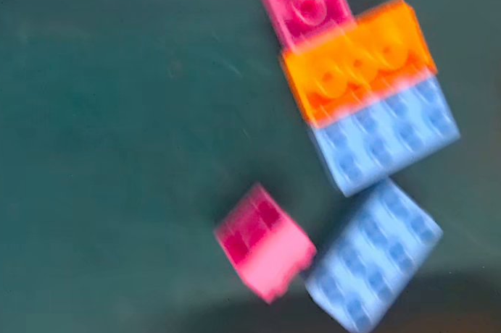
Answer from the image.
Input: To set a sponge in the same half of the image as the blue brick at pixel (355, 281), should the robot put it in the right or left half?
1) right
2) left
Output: 1
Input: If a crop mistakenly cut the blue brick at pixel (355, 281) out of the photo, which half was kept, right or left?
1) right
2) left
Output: 2
